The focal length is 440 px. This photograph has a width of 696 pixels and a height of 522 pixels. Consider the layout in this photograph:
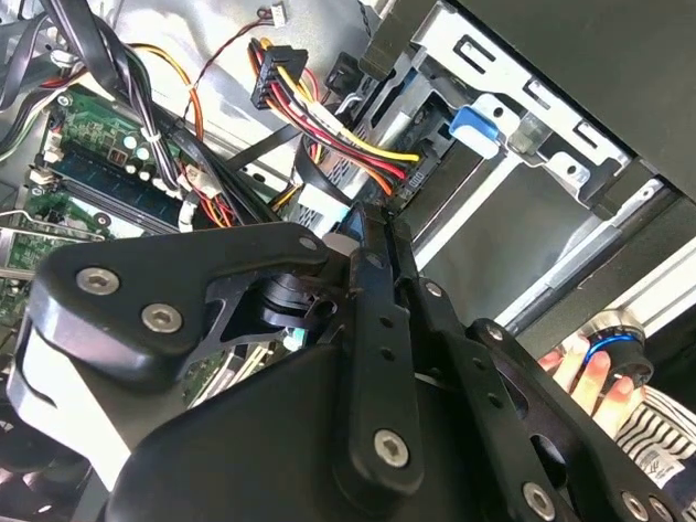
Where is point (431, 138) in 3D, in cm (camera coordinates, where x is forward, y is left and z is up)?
(14.8, -2.8, 4.2)

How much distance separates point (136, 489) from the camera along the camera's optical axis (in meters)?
0.05

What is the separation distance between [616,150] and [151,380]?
144 mm

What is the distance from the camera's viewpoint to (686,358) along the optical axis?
2.154ft

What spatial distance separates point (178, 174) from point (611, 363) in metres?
0.38

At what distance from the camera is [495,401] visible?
8.4 cm

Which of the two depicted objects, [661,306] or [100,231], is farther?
[661,306]

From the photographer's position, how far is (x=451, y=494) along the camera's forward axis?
68 millimetres

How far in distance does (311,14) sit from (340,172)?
0.442ft

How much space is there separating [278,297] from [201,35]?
0.736ft

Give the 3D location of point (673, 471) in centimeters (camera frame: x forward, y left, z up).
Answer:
(58.6, -43.8, -28.4)

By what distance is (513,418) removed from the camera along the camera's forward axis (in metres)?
0.08

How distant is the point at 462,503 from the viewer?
67 mm

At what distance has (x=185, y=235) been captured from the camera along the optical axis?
3.58 inches

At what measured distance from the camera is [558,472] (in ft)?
0.29

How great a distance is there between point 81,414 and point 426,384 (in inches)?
2.43

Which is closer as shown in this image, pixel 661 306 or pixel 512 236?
pixel 512 236

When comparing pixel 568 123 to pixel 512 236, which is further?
pixel 512 236

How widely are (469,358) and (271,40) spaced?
9.54 inches

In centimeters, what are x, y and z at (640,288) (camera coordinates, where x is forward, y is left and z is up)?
(39.7, -26.7, -2.5)

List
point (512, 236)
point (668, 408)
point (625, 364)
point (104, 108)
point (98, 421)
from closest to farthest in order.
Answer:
1. point (98, 421)
2. point (512, 236)
3. point (104, 108)
4. point (625, 364)
5. point (668, 408)

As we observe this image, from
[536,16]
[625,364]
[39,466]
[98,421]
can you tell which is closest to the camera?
[98,421]

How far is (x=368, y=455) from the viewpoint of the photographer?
0.06 meters
